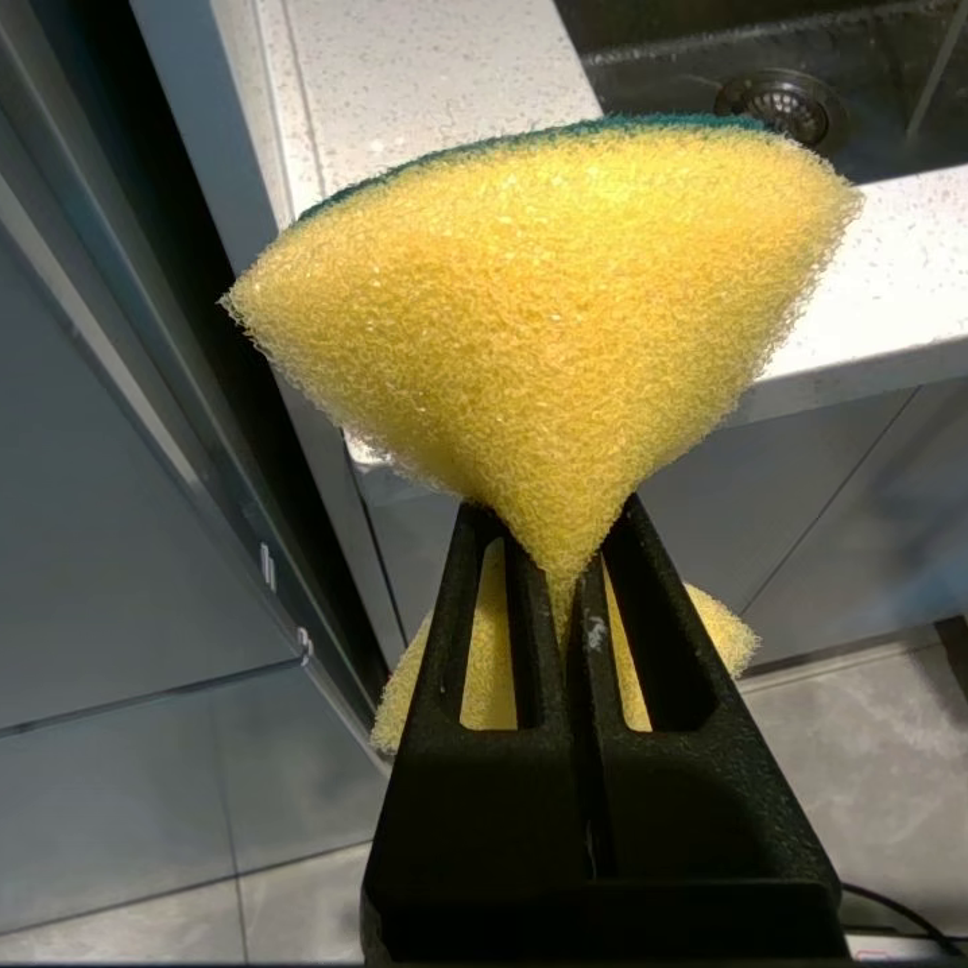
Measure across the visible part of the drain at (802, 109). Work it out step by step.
True size ~ 11.5 cm
Opposite edges: (728, 81), (845, 126)
Apparent size = sqrt((845 - 728)**2 + (126 - 81)**2) = 125 px
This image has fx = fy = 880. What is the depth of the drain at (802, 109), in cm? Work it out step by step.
Depth = focal length * true size / apparent size = 880 * 11.5 / 125 = 81.0 cm
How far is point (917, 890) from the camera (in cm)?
100.7
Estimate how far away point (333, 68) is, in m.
0.489
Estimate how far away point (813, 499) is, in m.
0.576
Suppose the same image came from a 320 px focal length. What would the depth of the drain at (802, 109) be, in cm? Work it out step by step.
Depth = focal length * true size / apparent size = 320 * 11.5 / 125 = 29.4 cm
